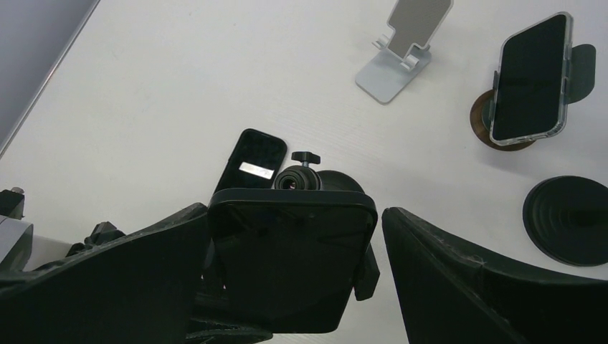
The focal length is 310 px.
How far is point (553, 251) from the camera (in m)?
0.38
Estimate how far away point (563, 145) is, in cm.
41.6
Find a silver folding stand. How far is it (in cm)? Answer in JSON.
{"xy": [401, 59], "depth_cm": 42.7}
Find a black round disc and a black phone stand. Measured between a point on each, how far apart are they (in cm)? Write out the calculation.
Black round disc: at (566, 201), depth ≈ 38.6 cm
Black phone stand: at (581, 78), depth ≈ 31.2 cm
Offset across the image ≈ 14.1 cm
Depth offset = 38.6 − 31.2 = 7.4 cm
Total distance = √(offset across the image² + depth offset²) = √(14.1² + 7.4²) = 15.9 cm
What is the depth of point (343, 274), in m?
0.16
